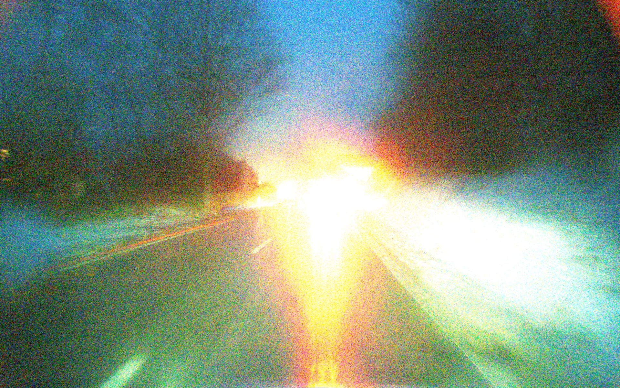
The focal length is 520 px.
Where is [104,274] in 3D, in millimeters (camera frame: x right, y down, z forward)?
(-3743, 1412, 9286)

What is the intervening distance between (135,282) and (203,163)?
919 inches

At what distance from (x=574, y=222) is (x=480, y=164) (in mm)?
12135

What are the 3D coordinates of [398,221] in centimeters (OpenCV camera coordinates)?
(423, 148, 2636)

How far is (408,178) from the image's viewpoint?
1641 inches

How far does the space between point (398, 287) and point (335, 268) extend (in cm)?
232

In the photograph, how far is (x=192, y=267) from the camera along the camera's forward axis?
1025cm

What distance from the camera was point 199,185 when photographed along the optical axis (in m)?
31.9

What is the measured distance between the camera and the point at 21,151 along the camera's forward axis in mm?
16931

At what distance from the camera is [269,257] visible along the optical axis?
11.9 meters

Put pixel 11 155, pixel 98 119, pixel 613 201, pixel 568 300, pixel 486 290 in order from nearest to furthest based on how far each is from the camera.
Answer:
pixel 568 300
pixel 486 290
pixel 613 201
pixel 11 155
pixel 98 119

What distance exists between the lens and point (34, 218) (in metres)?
17.2

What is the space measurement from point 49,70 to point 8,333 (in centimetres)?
1370

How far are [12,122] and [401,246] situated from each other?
14204mm

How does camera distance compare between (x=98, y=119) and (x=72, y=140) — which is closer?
(x=72, y=140)

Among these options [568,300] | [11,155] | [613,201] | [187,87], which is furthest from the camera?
[187,87]

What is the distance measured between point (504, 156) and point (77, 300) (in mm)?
14729

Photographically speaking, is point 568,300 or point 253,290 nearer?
point 568,300

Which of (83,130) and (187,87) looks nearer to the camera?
(83,130)

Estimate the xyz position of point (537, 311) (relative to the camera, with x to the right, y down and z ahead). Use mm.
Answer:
(3138, 1620, 7351)

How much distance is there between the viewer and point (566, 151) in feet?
46.9

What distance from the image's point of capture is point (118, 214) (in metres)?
21.8

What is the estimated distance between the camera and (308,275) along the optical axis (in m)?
9.56
